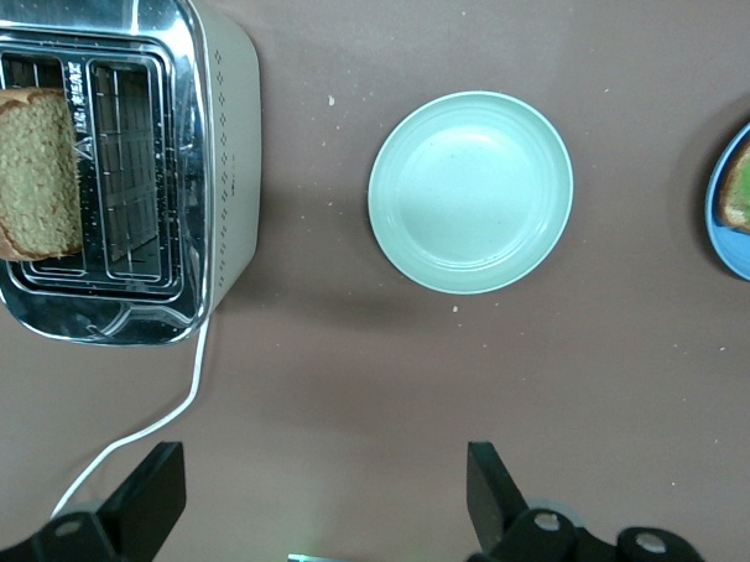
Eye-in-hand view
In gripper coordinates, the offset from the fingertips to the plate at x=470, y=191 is 0.123 metres to the right, 0.113 metres up and 0.331 metres forward.
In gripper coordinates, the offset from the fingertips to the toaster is 0.112 metres to the left, 0.171 metres up and 0.135 metres forward.
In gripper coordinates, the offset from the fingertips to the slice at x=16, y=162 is 0.192 metres to the left, 0.115 metres up and 0.127 metres forward.
